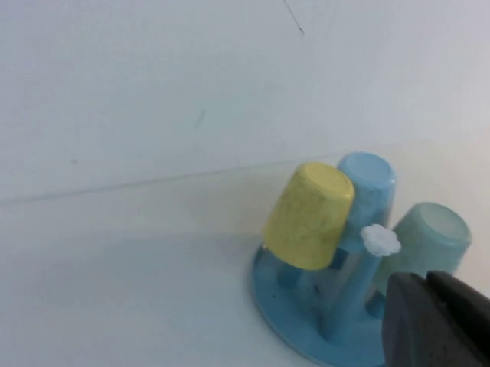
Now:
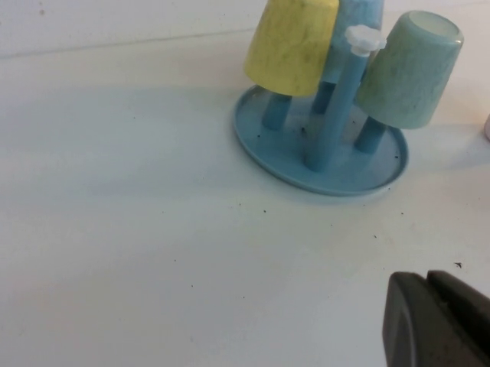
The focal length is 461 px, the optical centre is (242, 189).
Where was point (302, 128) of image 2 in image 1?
[316, 286]
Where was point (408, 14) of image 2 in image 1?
[419, 209]
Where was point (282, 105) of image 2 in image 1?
[298, 268]
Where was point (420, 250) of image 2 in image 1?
out of view
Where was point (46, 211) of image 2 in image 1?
out of view
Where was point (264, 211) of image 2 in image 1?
out of view
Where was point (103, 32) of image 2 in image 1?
[133, 173]
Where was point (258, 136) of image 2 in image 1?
[273, 295]
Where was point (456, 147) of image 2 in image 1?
hidden
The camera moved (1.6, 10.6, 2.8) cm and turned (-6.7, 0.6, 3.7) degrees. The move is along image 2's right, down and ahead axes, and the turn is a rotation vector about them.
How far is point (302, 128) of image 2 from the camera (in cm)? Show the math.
In image 1: (316, 286)
Lens distortion: small
Without the rotation = (316, 286) rotated by (6.7, -0.6, -3.7) degrees = (314, 226)
Parallax in y = 226 - 128 = 98 px
Pixels from centre = 226 - 189 = 37 px
Depth = (focal length * move down - pixels from centre * move ahead) / parallax = (461 * 10.6 - 37 * 2.8) / 98 = (4886.6 - 103.6) / 98 = 4783 / 98 = 48.8 cm
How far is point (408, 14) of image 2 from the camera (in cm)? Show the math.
In image 1: (419, 209)
Lens distortion: small
Without the rotation = (419, 209) rotated by (6.7, -0.6, -3.7) degrees = (413, 144)
Parallax in y = 144 - 14 = 130 px
Pixels from centre = 144 - 189 = -45 px
Depth = (focal length * move down - pixels from centre * move ahead) / parallax = (461 * 10.6 - (-45) * 2.8) / 130 = (4886.6 - (-126)) / 130 = 5012.6 / 130 = 38.6 cm
